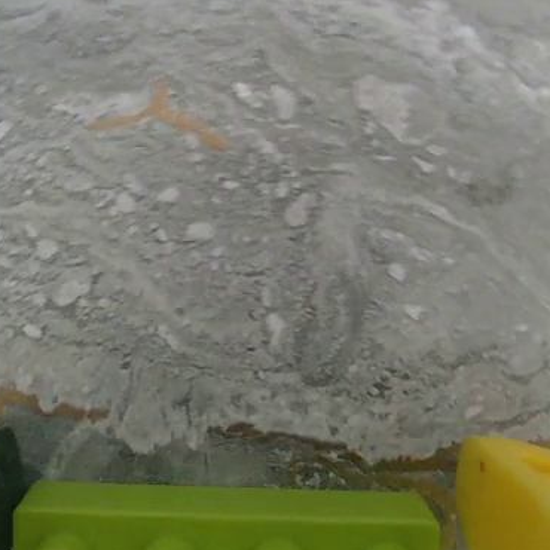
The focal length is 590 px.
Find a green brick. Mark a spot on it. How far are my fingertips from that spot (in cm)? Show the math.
Where the fingertips would meet: at (233, 468), depth ≈ 9.3 cm
Green brick: at (94, 544), depth ≈ 8.5 cm
Forward = object depth - fingertip depth = 8.5 - 9.3 = -0.8 cm
Right of the fingertips ≈ -2.1 cm
Down from the fingertips ≈ 0.8 cm
Straight-line distance = √(forward² + right² + down²) = √((-0.8)² + (-2.1)² + 0.8²) = 2.4 cm
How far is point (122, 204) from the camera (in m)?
0.092
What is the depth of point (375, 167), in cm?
9.1
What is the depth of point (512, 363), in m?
0.093
